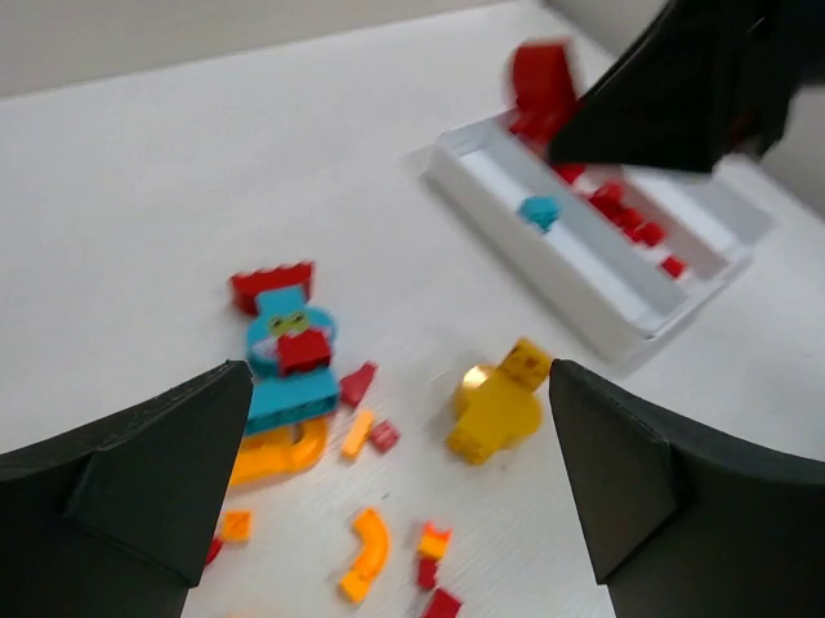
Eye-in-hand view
Seen in this image, does the gripper lie left or right of the small red block @ (428, 565)? Answer: Left.
Is the small red plastic brick @ (356, 383) farther than 0.1m from the gripper's fingertips by straight-line distance? Answer: Yes.
Say whether the small red block @ (428, 565) appears up or down from the small red plastic brick @ (356, 383) in the image. Answer: Down.
